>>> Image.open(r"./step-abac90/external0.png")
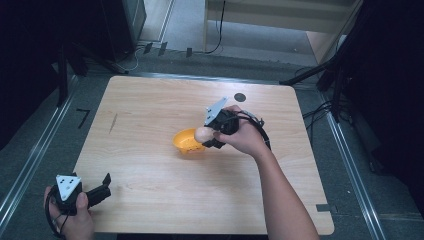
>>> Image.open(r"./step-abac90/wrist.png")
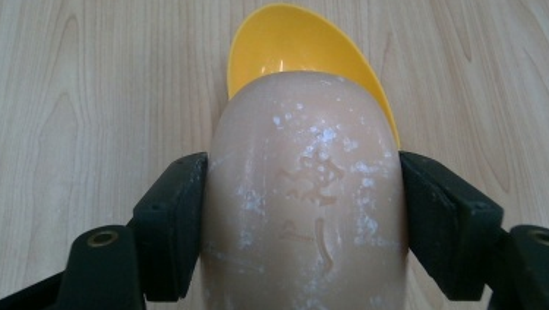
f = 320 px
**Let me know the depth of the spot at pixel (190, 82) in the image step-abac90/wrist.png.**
Around 21.7 centimetres.

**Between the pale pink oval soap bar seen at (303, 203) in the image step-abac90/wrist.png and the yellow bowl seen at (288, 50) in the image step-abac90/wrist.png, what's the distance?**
About 16.0 centimetres, straight-line.

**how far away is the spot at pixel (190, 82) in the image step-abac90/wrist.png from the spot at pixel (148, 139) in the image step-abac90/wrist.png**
The distance is about 4.8 centimetres.

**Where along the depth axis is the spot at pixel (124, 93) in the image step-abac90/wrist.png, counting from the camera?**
The depth is 21.1 centimetres.

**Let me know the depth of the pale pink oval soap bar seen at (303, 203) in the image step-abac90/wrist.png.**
6.8 centimetres from the camera.

